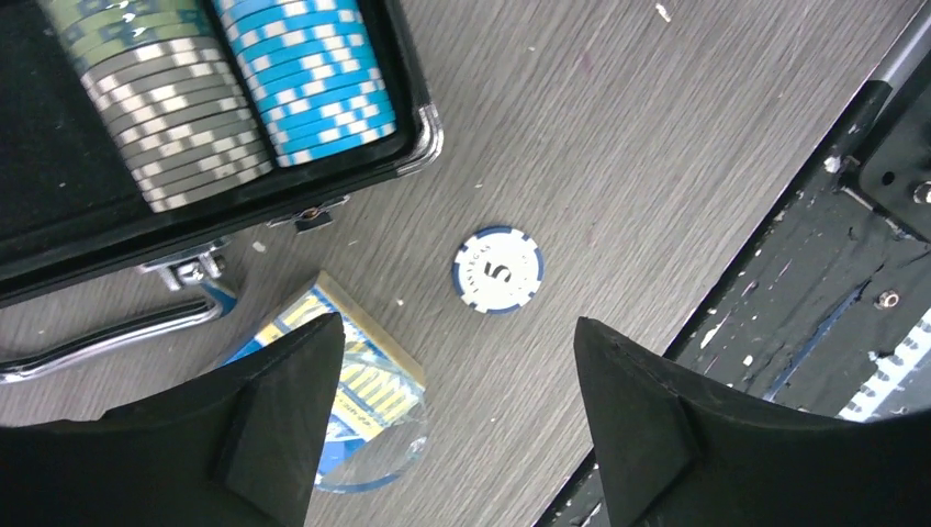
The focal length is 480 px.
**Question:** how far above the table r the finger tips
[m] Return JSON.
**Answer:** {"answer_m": 0.060}

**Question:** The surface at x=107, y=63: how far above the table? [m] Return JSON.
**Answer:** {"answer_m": 0.048}

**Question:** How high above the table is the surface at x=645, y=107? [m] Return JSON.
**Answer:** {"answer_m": 0.000}

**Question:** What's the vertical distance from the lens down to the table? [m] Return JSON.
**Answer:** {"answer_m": 0.196}

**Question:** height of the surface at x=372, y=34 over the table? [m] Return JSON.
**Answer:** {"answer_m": 0.028}

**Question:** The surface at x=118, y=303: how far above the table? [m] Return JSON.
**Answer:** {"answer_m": 0.000}

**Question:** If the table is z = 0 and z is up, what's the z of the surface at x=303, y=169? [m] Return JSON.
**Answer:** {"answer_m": 0.043}

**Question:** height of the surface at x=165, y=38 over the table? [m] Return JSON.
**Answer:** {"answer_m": 0.045}

